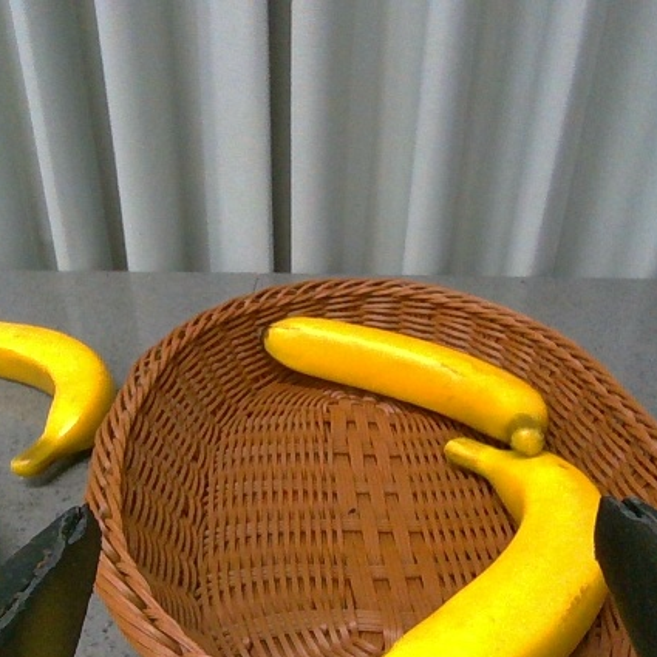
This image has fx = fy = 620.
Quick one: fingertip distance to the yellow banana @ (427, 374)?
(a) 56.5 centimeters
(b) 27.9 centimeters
b
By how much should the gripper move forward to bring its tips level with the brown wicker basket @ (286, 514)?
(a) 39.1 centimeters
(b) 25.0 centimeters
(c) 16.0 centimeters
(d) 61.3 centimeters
c
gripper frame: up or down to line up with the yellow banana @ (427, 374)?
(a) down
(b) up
a
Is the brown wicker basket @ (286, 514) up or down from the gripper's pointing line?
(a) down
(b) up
a
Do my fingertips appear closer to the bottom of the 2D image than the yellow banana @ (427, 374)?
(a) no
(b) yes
b
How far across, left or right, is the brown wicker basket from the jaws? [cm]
0.5 centimeters to the left.
